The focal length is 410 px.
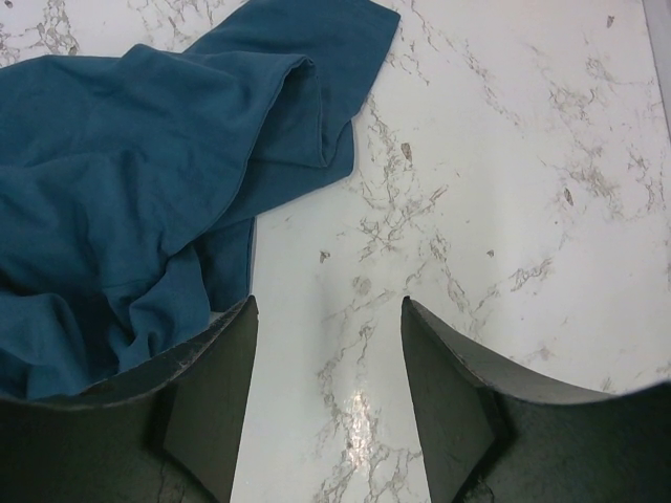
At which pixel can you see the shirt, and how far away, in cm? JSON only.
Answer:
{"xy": [157, 189], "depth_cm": 23.6}

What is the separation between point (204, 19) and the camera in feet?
1.014

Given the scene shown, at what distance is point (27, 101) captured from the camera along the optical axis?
0.228 meters

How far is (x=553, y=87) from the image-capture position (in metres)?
0.329

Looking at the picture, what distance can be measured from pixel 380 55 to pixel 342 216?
0.436 ft

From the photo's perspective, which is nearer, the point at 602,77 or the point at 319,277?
the point at 319,277

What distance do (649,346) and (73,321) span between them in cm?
36.4

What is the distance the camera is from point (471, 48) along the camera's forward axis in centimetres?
32.9

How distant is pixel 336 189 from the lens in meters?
0.289

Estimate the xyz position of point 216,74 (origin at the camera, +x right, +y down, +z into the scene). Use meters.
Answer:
(-0.070, -0.106, 0.242)

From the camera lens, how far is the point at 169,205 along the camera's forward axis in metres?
0.234

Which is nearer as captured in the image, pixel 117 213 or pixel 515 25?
pixel 117 213

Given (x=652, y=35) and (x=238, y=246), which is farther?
(x=652, y=35)

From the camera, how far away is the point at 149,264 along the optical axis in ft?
0.729

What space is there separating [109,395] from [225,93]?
0.694ft

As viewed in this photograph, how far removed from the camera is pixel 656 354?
287 mm

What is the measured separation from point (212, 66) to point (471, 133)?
0.191m

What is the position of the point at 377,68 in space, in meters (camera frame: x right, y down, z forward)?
(0.034, -0.140, 0.311)
